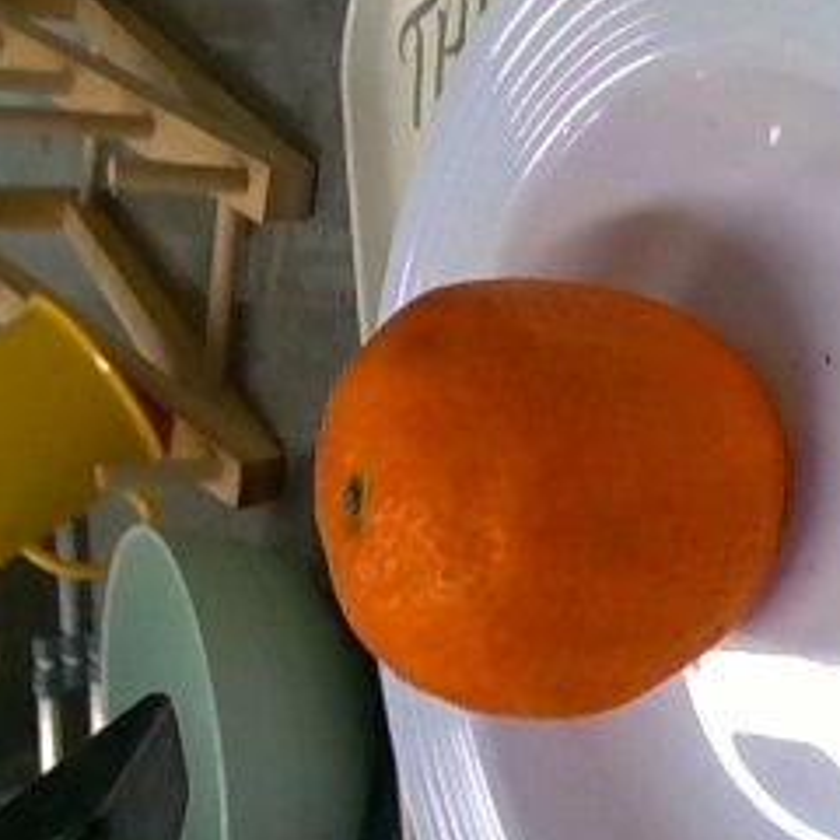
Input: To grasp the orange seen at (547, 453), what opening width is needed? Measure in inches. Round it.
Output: 3
